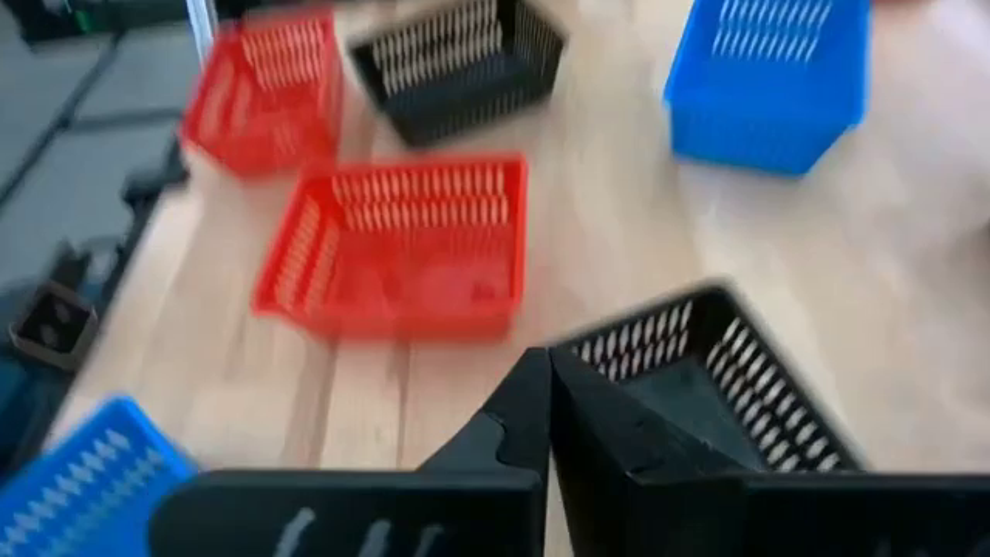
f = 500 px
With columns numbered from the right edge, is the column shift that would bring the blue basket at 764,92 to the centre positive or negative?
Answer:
positive
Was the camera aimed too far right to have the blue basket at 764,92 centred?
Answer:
no
